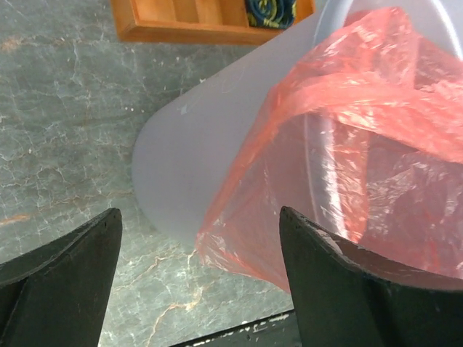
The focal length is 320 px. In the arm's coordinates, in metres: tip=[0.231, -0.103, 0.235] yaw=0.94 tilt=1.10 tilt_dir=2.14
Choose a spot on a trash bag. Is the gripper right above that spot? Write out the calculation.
Trash bag: at (398, 134)
Where the gripper would land: (75, 210)
Error right in the picture ≈ 0.080 m
Error up in the picture ≈ 0.038 m
Picture right, in the arm's axes = (cos(yaw), sin(yaw)) = (cos(0.94), sin(0.94)) = (0.590, 0.808)
Picture up, in the arm's axes = (-sin(yaw), cos(yaw)) = (-0.808, 0.590)
Move = error right * picture right + error up * picture up = 0.080 * (0.590, 0.808) + 0.038 * (-0.808, 0.590) = (0.016, 0.087) m
New position = tip + move = (0.231, -0.103) + (0.016, 0.087) = (0.247, -0.016) m
Distance to move = sqrt(0.016^2 + 0.087^2) = 0.088 m
Lined up (within 0.02 m)? 0.088 >= 0.02, so no
